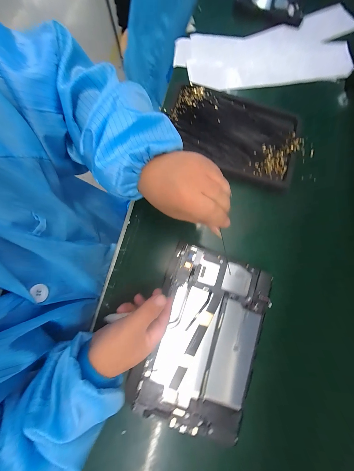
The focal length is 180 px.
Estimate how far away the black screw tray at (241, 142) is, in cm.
33.8
